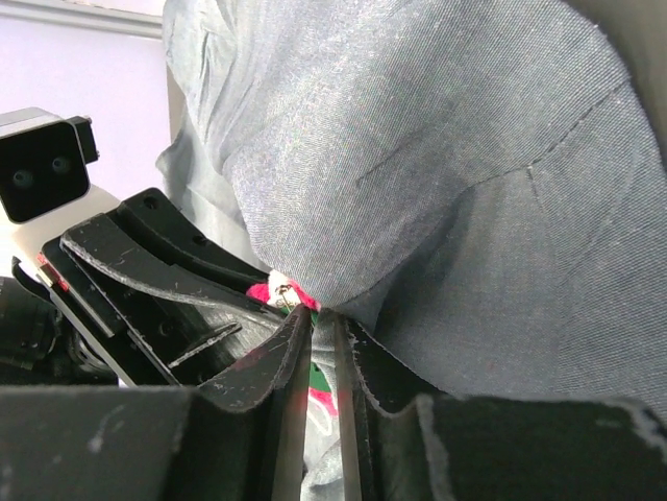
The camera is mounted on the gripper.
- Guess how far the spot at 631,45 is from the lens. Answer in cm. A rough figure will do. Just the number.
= 7
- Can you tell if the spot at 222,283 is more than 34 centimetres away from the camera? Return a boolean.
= False
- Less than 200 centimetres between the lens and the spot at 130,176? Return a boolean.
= True
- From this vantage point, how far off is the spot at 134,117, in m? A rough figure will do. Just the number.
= 0.71
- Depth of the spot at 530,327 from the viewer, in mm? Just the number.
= 95
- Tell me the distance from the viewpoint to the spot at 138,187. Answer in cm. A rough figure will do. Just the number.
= 74
